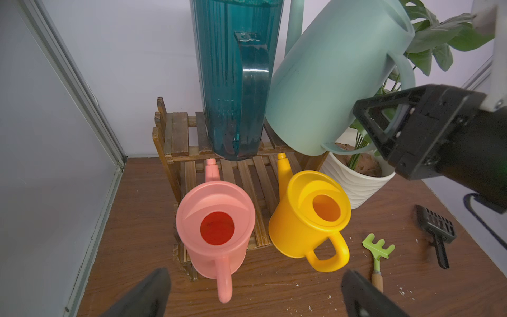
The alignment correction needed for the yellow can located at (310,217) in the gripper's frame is 8cm right and 7cm down.
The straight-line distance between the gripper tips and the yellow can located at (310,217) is 16cm.
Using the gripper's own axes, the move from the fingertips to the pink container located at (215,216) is 5cm left, 6cm down and 12cm forward.
